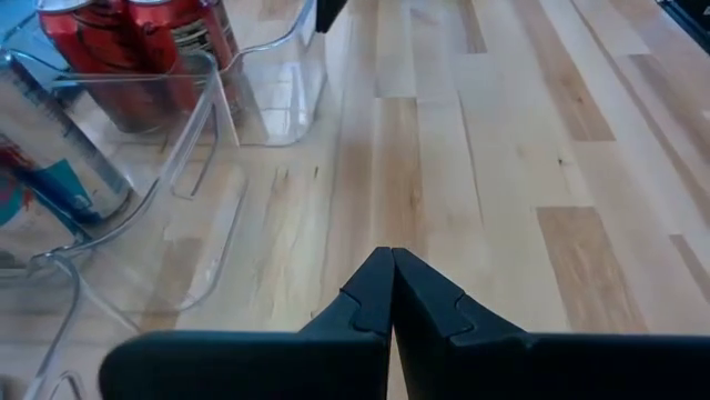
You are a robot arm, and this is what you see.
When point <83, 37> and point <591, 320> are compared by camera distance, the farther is point <83, 37>.
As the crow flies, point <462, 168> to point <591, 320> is 149mm.
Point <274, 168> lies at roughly 332mm from the camera.
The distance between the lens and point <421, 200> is 298mm.
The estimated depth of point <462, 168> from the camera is 316mm.
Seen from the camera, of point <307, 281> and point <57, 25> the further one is point <57, 25>.
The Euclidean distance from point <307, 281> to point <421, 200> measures 113mm.
